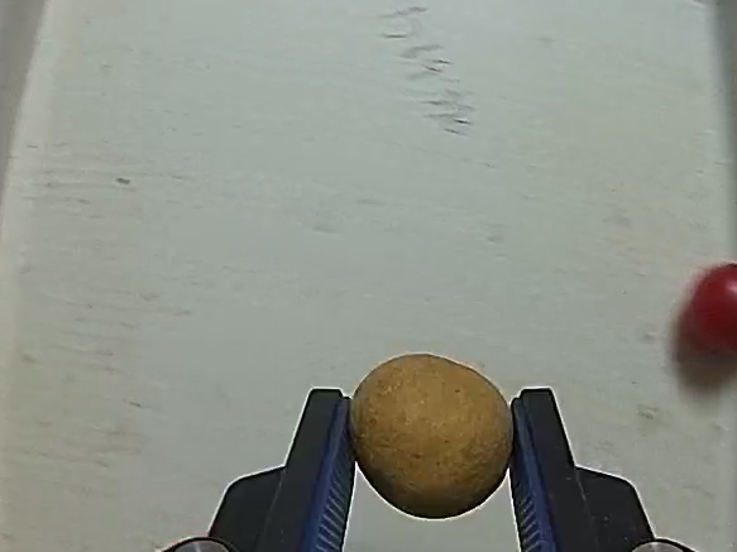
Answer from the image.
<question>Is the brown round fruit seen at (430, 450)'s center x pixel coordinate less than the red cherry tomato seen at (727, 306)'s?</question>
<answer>yes</answer>
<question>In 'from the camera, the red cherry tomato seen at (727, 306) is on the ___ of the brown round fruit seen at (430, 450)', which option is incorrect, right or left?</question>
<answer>left</answer>
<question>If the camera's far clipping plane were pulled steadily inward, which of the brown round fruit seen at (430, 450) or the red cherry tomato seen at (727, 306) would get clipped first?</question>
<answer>the red cherry tomato</answer>
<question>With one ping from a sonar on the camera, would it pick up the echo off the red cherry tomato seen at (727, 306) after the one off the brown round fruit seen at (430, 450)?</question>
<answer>yes</answer>
